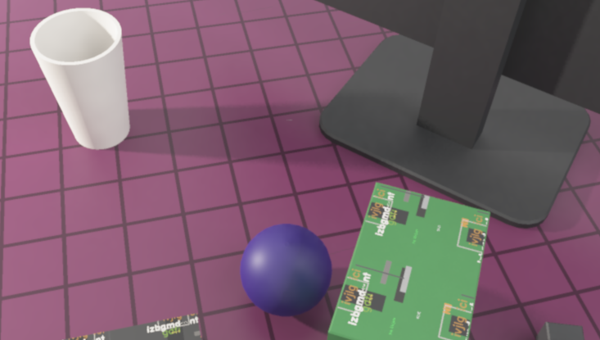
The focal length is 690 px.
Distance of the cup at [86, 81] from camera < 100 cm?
Yes.
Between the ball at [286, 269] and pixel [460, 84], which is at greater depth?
pixel [460, 84]
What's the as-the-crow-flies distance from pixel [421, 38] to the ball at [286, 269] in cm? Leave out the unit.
25.1
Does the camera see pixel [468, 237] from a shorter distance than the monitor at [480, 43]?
Yes.
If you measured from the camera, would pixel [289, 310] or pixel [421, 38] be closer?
pixel [289, 310]
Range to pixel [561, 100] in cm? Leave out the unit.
65.9
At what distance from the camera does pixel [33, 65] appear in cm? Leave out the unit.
68.3
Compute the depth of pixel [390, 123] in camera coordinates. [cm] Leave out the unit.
63.2
